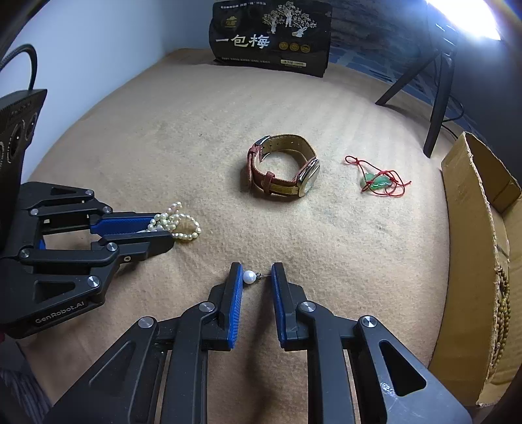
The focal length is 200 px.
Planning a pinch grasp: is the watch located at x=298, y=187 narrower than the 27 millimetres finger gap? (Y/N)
N
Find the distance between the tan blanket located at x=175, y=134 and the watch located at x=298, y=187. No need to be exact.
157 millimetres
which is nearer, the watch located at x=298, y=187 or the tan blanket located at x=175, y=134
the watch
